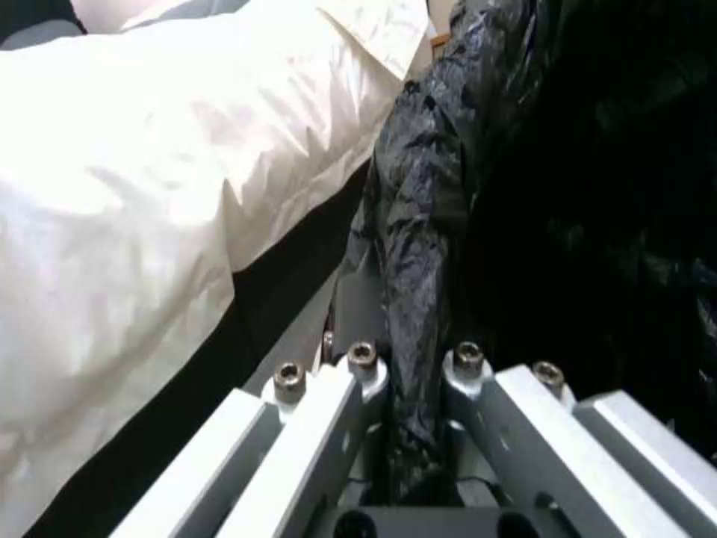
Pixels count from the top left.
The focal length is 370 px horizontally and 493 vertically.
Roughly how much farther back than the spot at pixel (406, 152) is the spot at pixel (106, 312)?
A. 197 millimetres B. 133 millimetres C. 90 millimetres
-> A
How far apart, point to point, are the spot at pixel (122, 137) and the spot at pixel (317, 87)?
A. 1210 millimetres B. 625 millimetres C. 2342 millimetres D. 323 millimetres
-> D
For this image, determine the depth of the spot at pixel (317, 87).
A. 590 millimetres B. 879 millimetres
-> A
